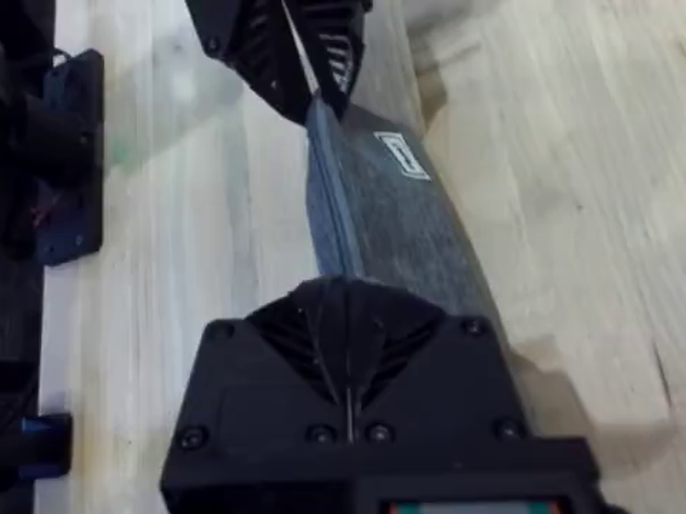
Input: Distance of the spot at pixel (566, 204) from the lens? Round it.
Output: 29 centimeters
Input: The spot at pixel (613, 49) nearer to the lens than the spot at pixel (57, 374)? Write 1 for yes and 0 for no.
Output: 1
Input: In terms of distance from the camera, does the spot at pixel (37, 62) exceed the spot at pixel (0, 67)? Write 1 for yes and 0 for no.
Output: 1
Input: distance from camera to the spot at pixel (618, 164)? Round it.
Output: 28 centimeters
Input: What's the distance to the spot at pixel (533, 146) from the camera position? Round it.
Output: 31 centimeters
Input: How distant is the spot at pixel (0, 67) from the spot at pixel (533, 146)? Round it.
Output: 38 centimeters
